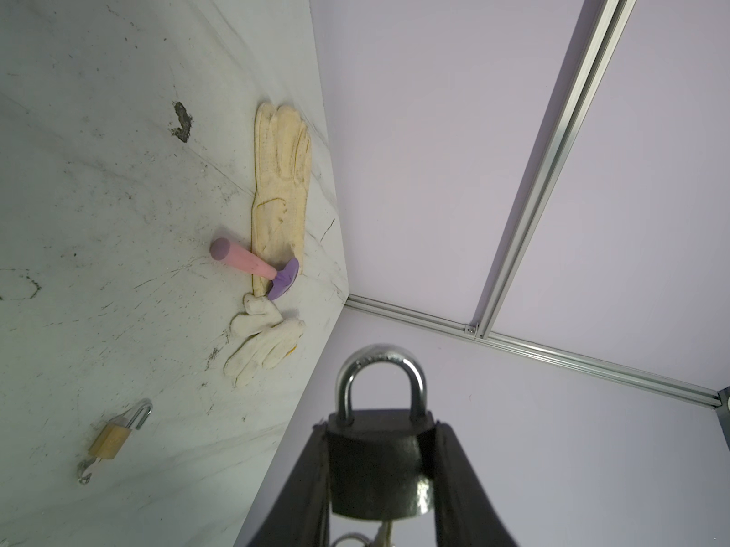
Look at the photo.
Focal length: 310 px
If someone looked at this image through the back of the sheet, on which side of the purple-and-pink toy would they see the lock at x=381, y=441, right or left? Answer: left
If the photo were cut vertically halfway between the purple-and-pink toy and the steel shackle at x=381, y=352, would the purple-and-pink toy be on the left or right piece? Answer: left
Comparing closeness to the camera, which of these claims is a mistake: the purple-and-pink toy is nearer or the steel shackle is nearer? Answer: the purple-and-pink toy is nearer
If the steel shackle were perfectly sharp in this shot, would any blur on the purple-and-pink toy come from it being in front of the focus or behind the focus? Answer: behind the focus
